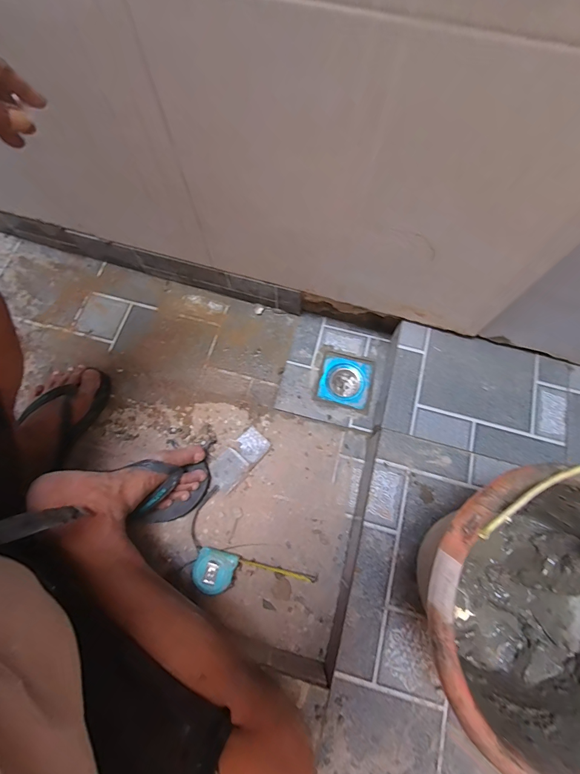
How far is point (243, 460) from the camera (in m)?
0.630
